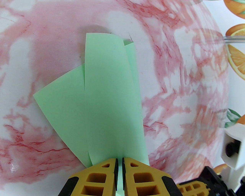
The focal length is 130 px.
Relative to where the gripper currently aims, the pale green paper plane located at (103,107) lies 0.2 inches left and 1.6 inches up.
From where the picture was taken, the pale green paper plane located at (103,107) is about 3.2 inches away.
